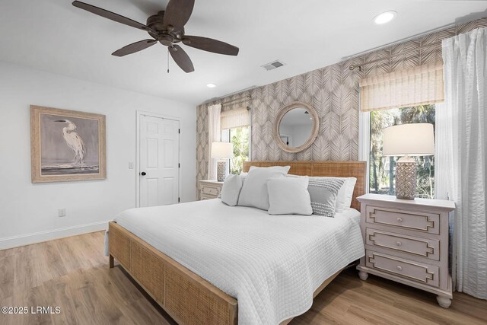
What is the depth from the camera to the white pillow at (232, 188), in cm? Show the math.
Opposite edges: (235, 174), (227, 205)
True size across the view ≈ 38.1 cm
Apparent size = √((235 - 227)² + (205 - 174)²) = 32 px
Focal length ≈ 220 px
Distance from the camera = focal length · true size / apparent size = 220 · 38.1 / 32 = 261.9 cm
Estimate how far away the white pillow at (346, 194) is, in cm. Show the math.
Opposite edges: (346, 177), (341, 212)
True size across the view ≈ 38.3 cm
Apparent size = √((346 - 341)² + (212 - 177)²) = 35 px
Distance from the camera = focal length · true size / apparent size = 220 · 38.3 / 35 = 240.7 cm
